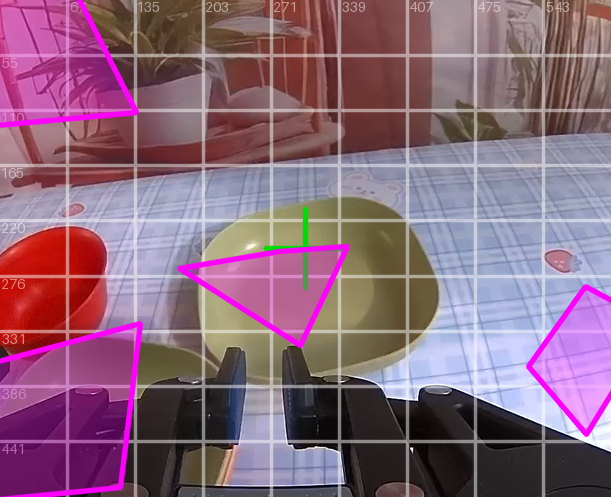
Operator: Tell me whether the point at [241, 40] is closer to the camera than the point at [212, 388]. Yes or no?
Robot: No
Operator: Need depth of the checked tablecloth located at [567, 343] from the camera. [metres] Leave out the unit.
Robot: 0.264
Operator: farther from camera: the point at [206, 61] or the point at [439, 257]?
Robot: point at [206, 61]
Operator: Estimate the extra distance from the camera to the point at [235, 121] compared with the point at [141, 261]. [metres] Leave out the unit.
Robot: 0.178
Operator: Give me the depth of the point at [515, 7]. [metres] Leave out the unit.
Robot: 0.454
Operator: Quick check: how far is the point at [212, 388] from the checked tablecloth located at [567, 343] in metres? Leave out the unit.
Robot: 0.253
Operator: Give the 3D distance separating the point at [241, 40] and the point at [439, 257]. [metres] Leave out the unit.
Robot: 0.322
